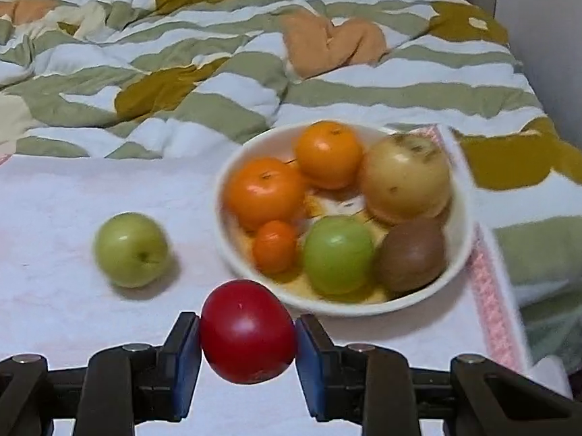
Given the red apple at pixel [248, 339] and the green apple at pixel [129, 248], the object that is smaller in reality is the red apple.
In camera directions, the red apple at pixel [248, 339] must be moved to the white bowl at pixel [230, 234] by 1.1 centimetres to the left, 1.5 centimetres up and 23.7 centimetres forward.
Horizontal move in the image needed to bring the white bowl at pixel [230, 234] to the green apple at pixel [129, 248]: left.
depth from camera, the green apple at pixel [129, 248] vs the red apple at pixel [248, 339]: farther
